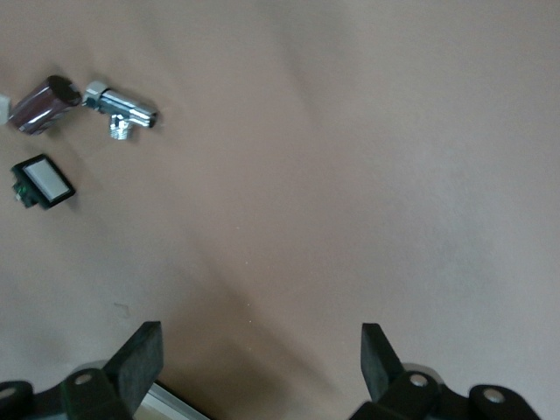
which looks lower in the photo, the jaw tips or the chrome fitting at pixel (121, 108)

The jaw tips are lower in the photo.

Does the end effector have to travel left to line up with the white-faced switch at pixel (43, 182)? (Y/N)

Y.

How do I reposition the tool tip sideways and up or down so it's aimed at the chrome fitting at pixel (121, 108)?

Adjust 12.7 centimeters left and 14.0 centimeters up.

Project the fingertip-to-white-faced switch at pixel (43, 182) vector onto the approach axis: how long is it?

Still 17.8 centimeters.

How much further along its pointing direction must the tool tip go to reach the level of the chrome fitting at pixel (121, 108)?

13.3 centimeters.

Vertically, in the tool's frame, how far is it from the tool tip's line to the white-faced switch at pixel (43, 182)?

Offset is 7.8 centimeters up.

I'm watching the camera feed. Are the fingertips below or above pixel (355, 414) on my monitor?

The fingertips appear above pixel (355, 414) in the image.

